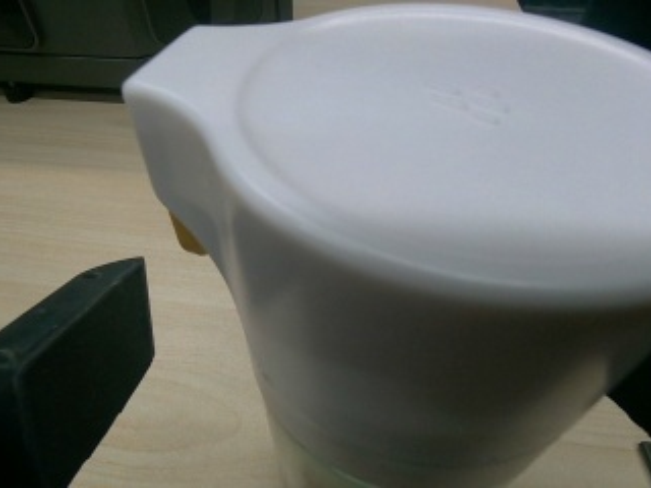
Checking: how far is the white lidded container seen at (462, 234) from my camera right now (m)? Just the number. 0.045
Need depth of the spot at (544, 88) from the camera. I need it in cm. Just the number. 6.8
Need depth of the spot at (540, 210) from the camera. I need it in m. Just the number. 0.049
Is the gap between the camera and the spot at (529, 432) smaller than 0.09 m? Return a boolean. True
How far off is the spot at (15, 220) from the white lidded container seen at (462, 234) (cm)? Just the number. 31.1
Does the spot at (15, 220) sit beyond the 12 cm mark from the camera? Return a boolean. True
